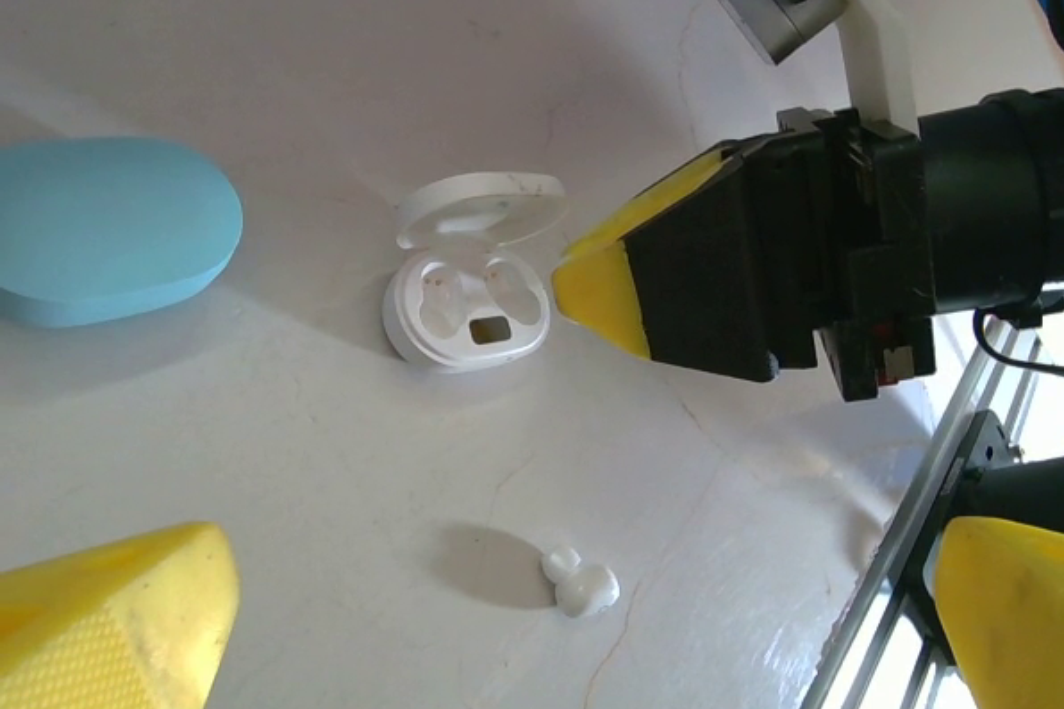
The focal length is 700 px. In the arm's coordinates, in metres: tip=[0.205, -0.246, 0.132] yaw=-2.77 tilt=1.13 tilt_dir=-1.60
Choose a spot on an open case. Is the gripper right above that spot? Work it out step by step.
Open case: pixel (468, 297)
Where the gripper would land: (281, 627)
Offset right in the image: about 0.034 m
Offset up in the image: about 0.097 m
Image right, in the arm's axes = (cos(yaw), sin(yaw)) = (cos(-2.77), sin(-2.77)) = (-0.932, -0.363)
Image up, in the arm's axes = (-sin(yaw), cos(yaw)) = (0.363, -0.932)
Move = offset right * image right + offset up * image up = 0.034 * (-0.932, -0.363) + 0.097 * (0.363, -0.932) = (0.004, -0.103) m
Target = tip + move = (0.205, -0.246) + (0.004, -0.103) = (0.209, -0.349) m
Length of the move = sqrt(0.004^2 + (-0.103)^2) = 0.103 m
Lined up (within 0.02 m)? 0.103 >= 0.02, so no
